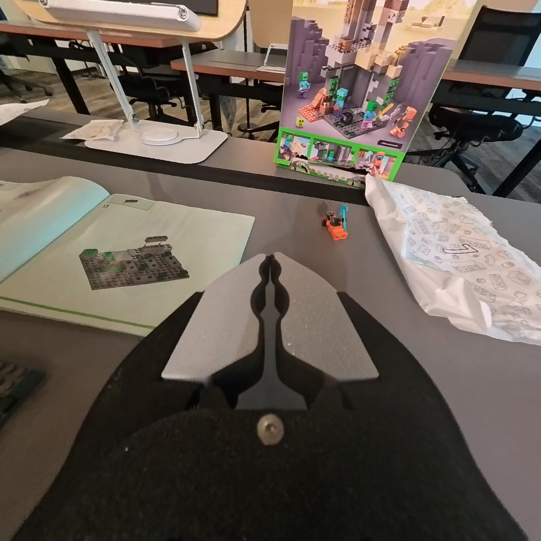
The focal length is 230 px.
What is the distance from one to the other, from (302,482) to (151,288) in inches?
8.01

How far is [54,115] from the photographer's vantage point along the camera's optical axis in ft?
1.644

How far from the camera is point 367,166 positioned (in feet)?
1.121

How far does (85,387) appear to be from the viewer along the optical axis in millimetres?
154

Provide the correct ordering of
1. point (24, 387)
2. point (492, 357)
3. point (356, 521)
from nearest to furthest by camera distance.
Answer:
point (356, 521) < point (24, 387) < point (492, 357)

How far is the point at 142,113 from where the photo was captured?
9.030 feet

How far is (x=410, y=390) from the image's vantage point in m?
0.060

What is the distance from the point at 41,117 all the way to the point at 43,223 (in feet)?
1.491

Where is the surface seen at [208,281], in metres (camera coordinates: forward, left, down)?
(0.218, 0.060, 0.011)

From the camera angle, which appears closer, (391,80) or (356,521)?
(356,521)

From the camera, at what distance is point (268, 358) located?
175 millimetres

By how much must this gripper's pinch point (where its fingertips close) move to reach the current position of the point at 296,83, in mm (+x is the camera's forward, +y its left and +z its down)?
(171, -36, -251)

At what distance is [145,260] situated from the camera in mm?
230

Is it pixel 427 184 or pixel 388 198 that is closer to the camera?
pixel 388 198

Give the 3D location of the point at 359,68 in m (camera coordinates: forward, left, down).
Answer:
(0.281, -0.110, -0.250)

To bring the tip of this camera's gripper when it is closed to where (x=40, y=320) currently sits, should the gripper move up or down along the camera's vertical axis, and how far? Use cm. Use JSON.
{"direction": "down", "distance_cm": 4.9}

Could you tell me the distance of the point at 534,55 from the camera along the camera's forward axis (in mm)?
2849

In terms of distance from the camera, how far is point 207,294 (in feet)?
0.309

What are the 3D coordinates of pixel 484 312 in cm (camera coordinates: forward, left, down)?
(16.1, -15.1, 3.0)

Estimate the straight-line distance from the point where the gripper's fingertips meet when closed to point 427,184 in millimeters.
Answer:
386

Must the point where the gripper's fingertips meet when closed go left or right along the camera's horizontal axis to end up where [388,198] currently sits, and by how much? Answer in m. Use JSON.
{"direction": "right", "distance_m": 0.146}

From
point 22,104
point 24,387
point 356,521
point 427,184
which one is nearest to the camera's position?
point 356,521

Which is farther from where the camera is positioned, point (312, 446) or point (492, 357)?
point (492, 357)

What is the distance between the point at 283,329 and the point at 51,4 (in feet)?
1.711

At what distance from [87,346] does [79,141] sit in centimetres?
44.4

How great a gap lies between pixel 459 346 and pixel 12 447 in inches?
12.42

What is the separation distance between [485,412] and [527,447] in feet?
0.080
